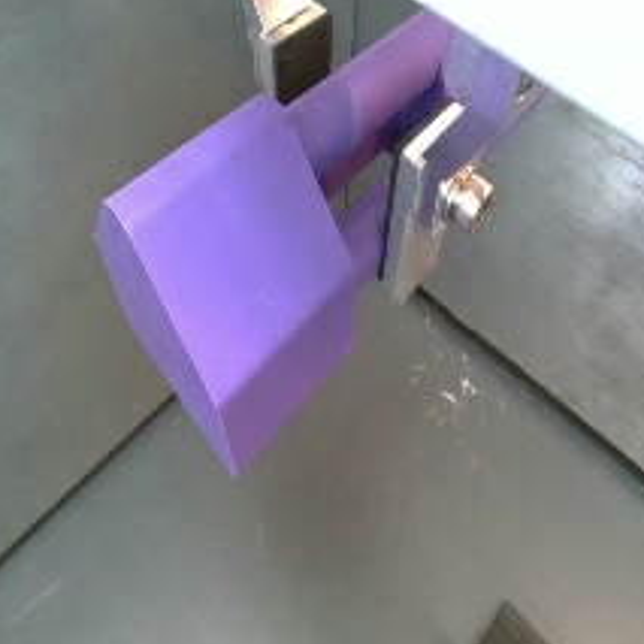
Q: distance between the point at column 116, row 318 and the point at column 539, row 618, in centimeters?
27.4 cm
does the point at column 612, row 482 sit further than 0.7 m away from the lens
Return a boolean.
false
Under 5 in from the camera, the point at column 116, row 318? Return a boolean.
false
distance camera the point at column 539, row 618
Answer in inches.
10.1 in
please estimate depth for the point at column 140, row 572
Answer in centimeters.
26.3 cm
